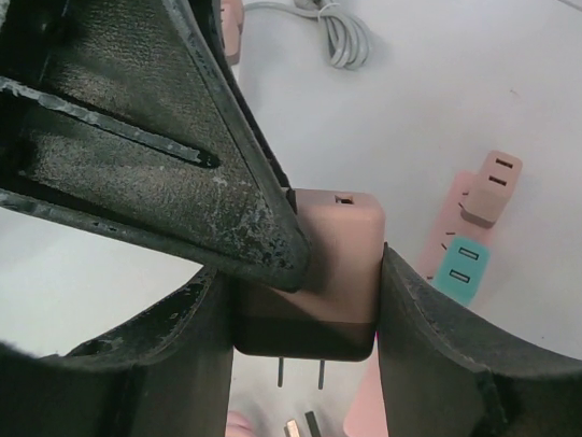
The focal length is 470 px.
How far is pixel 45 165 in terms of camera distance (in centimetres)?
10.8

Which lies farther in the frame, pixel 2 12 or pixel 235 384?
pixel 235 384

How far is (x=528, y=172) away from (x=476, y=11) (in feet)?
0.82

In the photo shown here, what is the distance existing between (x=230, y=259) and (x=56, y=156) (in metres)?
0.05

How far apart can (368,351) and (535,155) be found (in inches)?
14.49

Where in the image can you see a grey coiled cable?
(332, 20)

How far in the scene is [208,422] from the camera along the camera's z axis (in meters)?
0.10

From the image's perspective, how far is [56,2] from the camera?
0.10 meters

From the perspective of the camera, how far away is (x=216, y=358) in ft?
0.35

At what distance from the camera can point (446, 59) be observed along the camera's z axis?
0.50 m

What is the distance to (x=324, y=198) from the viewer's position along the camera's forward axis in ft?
0.42

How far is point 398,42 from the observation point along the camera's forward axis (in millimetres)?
521

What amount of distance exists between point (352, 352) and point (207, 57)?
86 mm

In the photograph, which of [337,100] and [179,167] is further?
[337,100]

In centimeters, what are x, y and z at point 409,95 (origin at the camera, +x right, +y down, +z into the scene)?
(12.4, -12.8, 47.4)

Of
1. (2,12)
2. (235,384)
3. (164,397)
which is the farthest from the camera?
(235,384)

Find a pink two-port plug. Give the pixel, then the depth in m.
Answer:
(339,257), 0.123 m

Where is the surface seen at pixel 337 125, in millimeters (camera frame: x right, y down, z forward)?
(47, -93, 459)

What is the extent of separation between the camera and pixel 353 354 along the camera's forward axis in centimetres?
13.0
